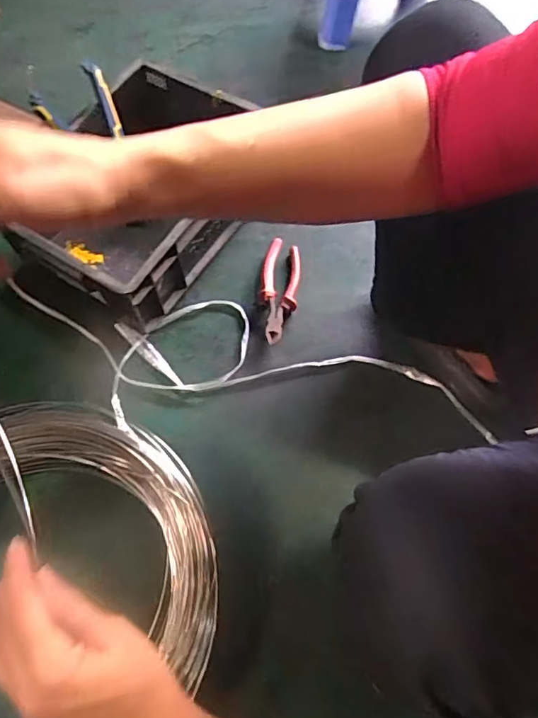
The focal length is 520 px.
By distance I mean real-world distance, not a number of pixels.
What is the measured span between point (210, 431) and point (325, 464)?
0.514 feet

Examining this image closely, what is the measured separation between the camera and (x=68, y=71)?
0.94m

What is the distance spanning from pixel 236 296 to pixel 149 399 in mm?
191

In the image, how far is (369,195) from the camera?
0.32 m

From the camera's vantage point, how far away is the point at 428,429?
26.89 inches

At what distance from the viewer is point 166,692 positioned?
0.27m

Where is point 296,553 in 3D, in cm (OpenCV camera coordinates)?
(3.0, 23.4, 60.3)

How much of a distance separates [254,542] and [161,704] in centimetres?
35.4

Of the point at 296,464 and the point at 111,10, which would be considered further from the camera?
the point at 111,10

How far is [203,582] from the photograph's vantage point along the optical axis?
1.751ft

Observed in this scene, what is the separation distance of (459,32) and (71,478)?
0.61 m

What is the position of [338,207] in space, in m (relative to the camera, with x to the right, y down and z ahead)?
(0.041, -0.091, 0.325)

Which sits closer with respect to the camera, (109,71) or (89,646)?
(89,646)

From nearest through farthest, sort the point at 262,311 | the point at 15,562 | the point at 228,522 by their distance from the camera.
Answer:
1. the point at 15,562
2. the point at 228,522
3. the point at 262,311

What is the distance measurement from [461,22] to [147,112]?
19.46 inches

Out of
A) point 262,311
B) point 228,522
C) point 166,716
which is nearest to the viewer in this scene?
point 166,716

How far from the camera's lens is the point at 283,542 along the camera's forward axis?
613 millimetres

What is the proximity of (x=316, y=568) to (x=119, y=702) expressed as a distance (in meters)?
0.36

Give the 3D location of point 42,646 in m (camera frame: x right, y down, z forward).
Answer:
(-0.122, 0.156, 0.265)

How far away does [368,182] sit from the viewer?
31.7 cm

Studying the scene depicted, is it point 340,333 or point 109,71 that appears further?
point 109,71

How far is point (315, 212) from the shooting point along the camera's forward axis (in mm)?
325

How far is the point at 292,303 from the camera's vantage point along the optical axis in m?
0.72
